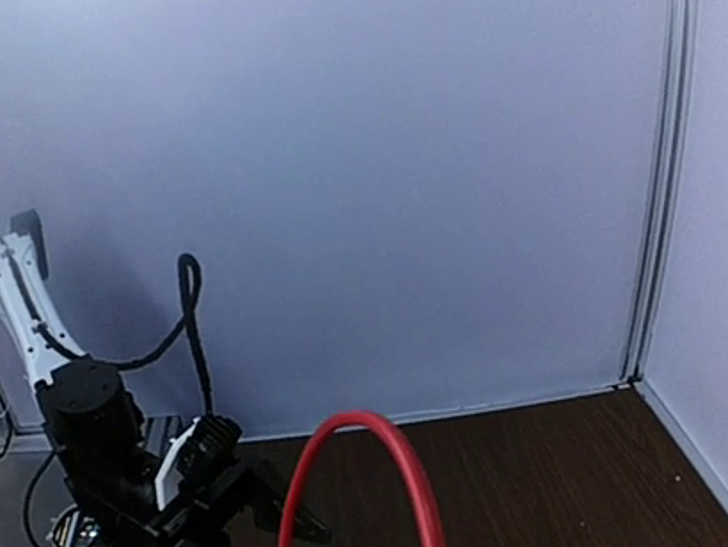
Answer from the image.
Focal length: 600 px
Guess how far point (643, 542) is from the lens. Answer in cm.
60.2 centimetres

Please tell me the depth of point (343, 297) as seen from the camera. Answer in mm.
808 millimetres

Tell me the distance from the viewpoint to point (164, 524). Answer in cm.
38.4 centimetres

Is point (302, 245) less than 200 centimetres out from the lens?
Yep

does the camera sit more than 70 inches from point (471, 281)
Nope

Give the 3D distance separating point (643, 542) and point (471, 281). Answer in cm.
41.3 centimetres

